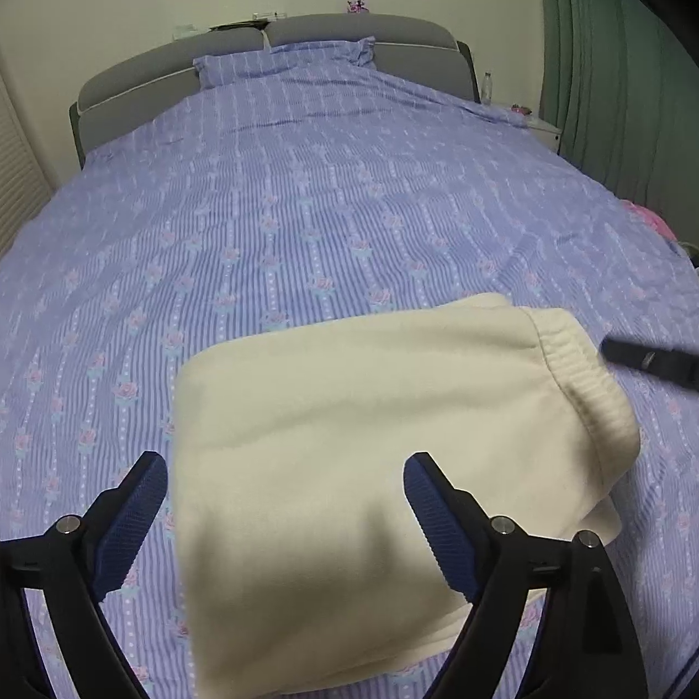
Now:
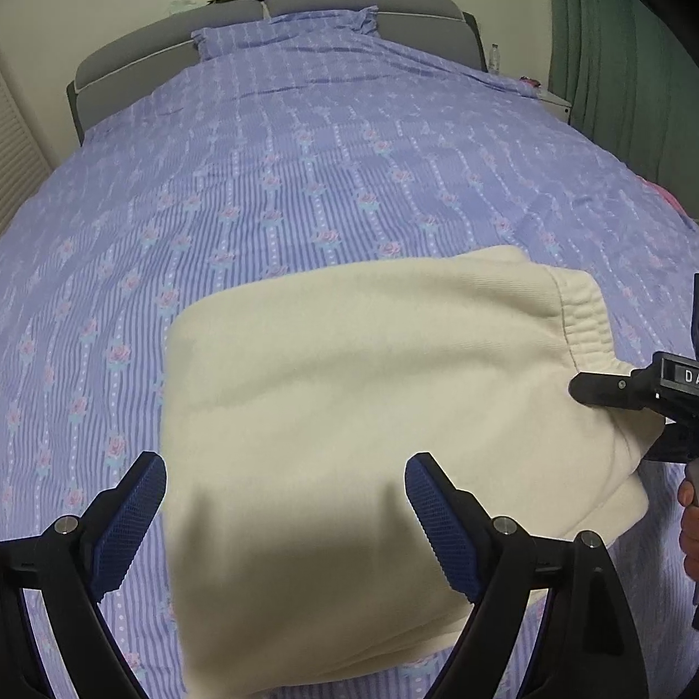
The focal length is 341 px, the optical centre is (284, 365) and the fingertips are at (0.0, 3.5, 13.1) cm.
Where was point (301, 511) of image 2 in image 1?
[299, 537]
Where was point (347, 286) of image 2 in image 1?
[343, 338]
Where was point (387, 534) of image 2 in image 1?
[378, 557]
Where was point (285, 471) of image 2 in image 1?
[289, 506]
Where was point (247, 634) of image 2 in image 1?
[252, 644]
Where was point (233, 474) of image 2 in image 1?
[240, 505]
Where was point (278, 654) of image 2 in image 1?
[280, 661]
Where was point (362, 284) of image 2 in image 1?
[357, 336]
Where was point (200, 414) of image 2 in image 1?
[209, 454]
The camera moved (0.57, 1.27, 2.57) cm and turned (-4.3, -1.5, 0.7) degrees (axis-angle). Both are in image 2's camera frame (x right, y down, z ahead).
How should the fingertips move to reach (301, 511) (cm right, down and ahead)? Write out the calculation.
In image 1: (299, 537)
Lens distortion: too large to triangulate
Depth ≈ 15.7 cm
Right of the camera ≈ 0.8 cm
Down from the camera ≈ 7.2 cm
From the fingertips = (right, down, depth) - fingertips = (0.8, 7.2, 15.7) - (0.0, 3.5, 13.1) = (0.8, 3.7, 2.6) cm
Between the fingers? no
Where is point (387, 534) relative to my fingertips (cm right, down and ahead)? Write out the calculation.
In image 1: (378, 557)
Lens distortion: too large to triangulate
Depth ≈ 14.5 cm
Right of the camera ≈ 5.0 cm
Down from the camera ≈ 8.2 cm
From the fingertips = (right, down, depth) - fingertips = (5.0, 8.2, 14.5) - (0.0, 3.5, 13.1) = (5.0, 4.7, 1.4) cm
Between the fingers? no
